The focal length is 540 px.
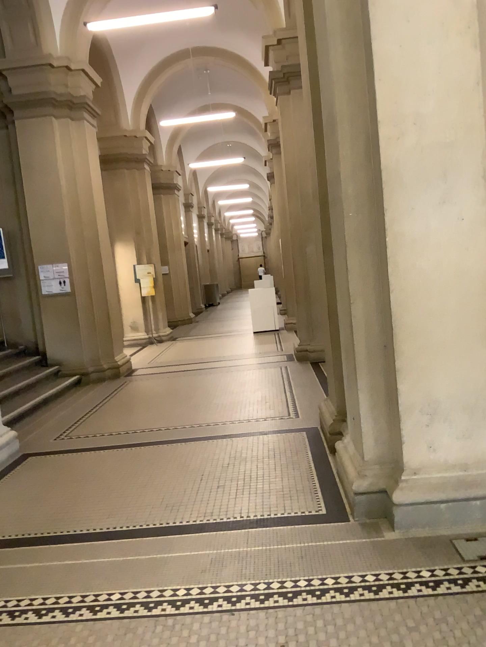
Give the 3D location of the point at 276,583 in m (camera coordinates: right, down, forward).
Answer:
(0.15, 1.21, 2.48)

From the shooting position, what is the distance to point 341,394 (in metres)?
3.93

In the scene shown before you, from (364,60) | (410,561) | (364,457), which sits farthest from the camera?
(364,457)

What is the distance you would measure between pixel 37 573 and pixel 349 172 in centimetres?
269

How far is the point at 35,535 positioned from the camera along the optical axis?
10.5 feet

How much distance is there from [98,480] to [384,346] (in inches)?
94.7

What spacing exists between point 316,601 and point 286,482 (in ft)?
4.31

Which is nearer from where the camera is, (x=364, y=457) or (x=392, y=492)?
(x=392, y=492)

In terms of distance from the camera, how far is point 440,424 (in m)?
2.88

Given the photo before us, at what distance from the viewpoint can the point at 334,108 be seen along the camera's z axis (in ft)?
9.71

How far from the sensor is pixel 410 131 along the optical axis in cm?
274

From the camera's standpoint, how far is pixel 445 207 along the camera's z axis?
277cm

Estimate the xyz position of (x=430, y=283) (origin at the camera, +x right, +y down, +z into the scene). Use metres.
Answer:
(0.97, -0.20, 2.81)

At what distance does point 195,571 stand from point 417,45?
112 inches

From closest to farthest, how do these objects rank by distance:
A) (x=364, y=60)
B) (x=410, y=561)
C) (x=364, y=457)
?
(x=410, y=561)
(x=364, y=60)
(x=364, y=457)

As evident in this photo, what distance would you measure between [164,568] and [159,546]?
25cm

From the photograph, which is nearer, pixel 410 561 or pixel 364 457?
pixel 410 561

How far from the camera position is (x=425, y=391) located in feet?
9.41

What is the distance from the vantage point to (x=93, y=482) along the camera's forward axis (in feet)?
13.2

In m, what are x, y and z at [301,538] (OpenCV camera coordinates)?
(0.31, 1.16, 2.88)

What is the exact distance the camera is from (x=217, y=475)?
3.90 metres

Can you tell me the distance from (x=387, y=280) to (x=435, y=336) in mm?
385

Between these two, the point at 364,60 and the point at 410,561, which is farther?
the point at 364,60
